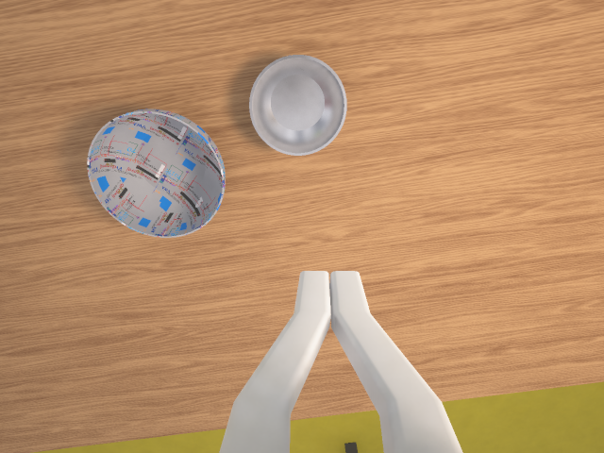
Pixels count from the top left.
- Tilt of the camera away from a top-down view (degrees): 28
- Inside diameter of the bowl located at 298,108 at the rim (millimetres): 104
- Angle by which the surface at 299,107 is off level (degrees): 0
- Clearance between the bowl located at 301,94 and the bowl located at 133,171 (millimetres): 49
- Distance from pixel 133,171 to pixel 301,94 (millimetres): 233
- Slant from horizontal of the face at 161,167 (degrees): 0
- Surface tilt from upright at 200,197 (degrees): 46
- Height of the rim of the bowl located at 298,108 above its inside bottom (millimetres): 30
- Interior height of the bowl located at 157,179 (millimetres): 60
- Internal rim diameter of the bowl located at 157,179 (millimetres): 148
